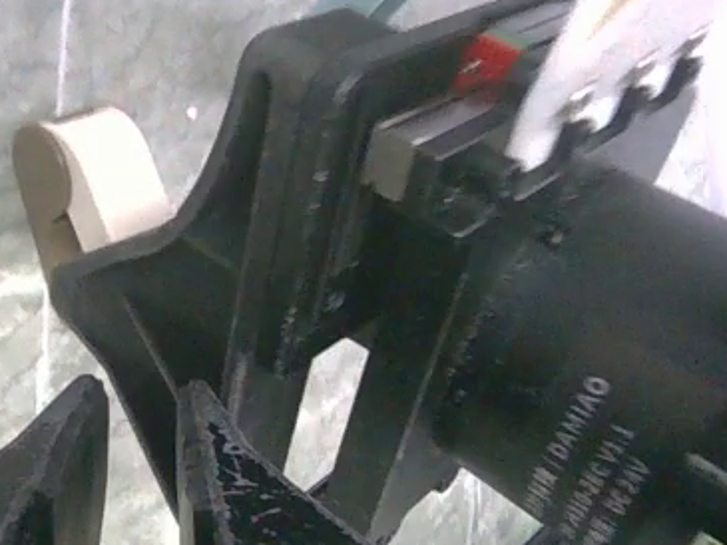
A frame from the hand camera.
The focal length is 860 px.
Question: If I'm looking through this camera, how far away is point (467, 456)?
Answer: 6 inches

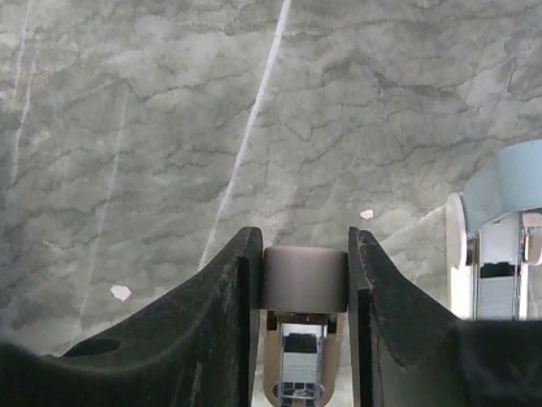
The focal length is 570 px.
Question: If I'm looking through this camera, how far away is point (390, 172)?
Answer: 8 inches

